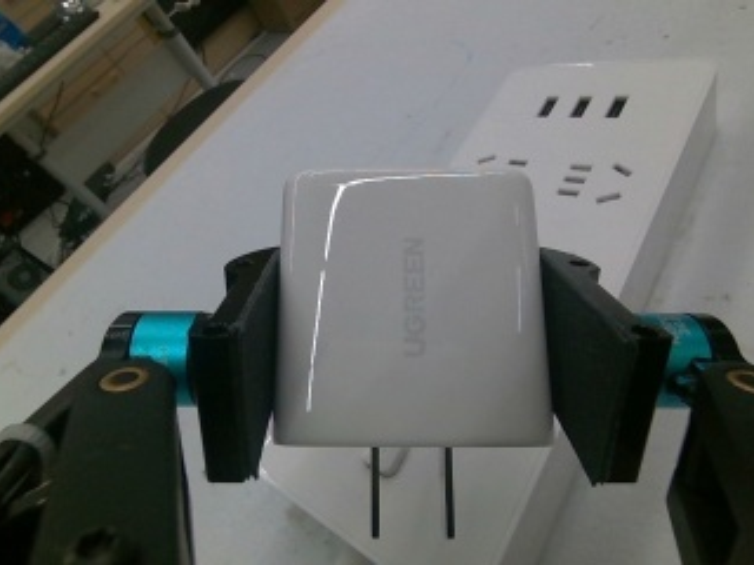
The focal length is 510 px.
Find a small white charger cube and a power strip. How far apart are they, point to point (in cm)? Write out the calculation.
Small white charger cube: pixel (413, 359), depth ≈ 7.5 cm
Power strip: pixel (602, 125), depth ≈ 19.6 cm
Gap across the image ≈ 11.1 cm
Depth gap = 19.6 − 7.5 = 12.1 cm
Distance = √(gap across the image² + depth gap²) = √(11.1² + 12.1²) = 16.4 cm
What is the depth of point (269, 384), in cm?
7.5
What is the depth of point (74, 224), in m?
2.088
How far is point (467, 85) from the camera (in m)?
0.307
